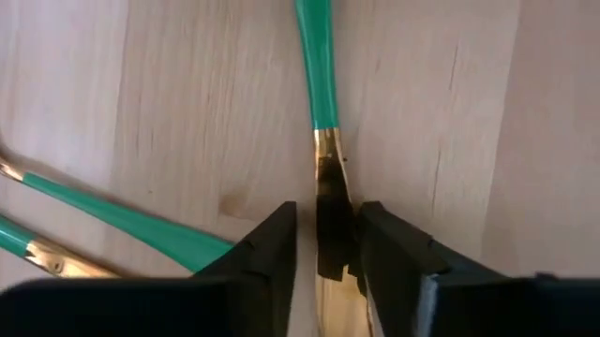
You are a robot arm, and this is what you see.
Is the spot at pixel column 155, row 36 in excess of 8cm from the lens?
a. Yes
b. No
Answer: a.
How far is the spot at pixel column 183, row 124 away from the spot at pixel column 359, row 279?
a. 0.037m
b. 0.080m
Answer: b.
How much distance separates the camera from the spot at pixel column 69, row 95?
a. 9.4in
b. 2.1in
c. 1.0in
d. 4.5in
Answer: d.
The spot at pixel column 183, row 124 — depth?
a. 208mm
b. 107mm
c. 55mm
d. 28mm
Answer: b.
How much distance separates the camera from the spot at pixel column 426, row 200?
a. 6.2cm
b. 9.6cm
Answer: b.
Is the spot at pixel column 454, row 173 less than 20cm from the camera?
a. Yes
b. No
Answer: a.
